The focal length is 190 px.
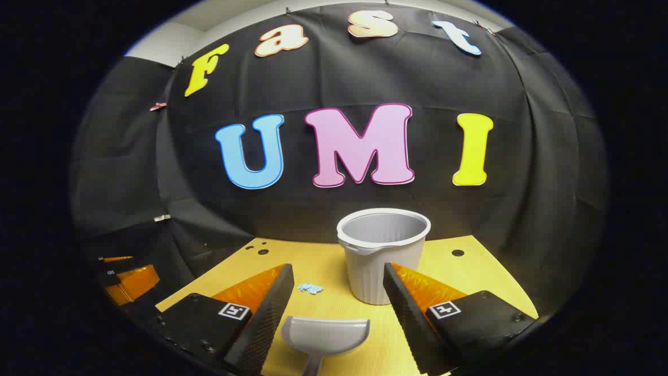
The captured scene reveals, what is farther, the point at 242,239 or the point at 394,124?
the point at 242,239

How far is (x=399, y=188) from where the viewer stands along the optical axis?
619mm

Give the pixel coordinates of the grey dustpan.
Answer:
(326, 334)

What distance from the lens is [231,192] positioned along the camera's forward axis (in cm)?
76.7

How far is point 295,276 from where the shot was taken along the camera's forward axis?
569 millimetres

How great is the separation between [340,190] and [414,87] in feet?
1.668

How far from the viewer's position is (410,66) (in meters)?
0.469

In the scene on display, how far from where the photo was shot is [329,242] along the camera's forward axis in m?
0.767

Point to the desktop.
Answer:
[470,274]

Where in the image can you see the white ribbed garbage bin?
(383, 251)

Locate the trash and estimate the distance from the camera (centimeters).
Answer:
(310,288), 48.2 centimeters

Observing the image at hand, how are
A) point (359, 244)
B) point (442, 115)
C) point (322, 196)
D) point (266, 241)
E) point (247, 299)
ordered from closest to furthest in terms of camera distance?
point (247, 299) < point (359, 244) < point (442, 115) < point (322, 196) < point (266, 241)

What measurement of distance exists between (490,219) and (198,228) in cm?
145.1

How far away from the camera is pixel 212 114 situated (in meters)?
0.669

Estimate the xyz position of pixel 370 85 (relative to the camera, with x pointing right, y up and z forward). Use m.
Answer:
(0.123, 0.399, 0.527)

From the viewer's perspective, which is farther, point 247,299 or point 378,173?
point 378,173

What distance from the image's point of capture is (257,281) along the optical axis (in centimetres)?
10.7

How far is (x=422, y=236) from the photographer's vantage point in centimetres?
32.6

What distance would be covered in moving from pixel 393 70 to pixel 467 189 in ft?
1.842

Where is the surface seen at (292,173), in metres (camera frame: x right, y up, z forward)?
(-0.158, 0.064, 0.683)

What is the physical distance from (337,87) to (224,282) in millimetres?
910
